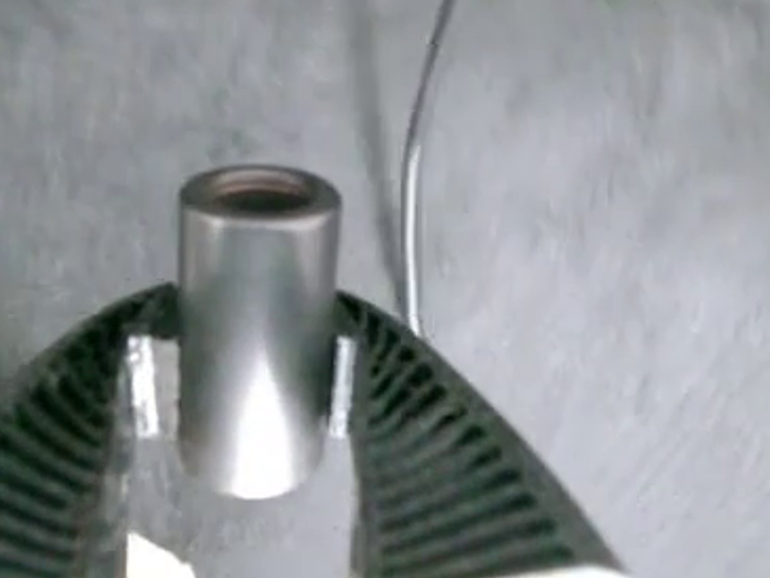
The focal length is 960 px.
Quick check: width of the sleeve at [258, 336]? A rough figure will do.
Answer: 18 millimetres.
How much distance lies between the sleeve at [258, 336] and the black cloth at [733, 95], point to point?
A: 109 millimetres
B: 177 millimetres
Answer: B
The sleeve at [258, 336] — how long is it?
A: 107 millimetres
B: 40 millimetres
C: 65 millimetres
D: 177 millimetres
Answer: B
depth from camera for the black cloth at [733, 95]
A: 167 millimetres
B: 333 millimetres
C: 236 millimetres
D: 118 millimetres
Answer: C
